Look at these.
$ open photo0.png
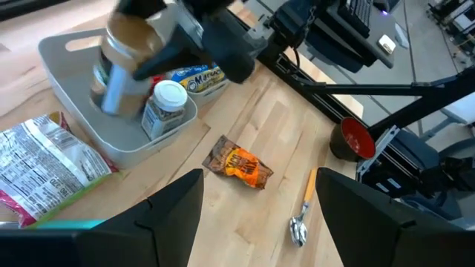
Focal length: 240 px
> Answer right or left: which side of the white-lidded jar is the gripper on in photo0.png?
right
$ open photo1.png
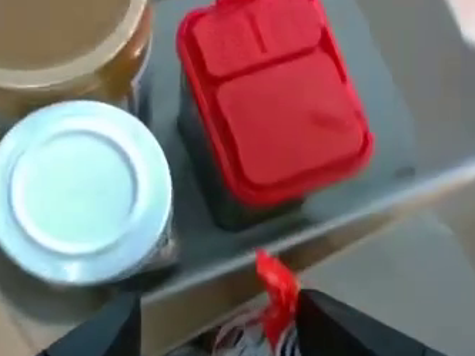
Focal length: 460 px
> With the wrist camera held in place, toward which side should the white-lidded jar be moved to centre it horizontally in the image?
right
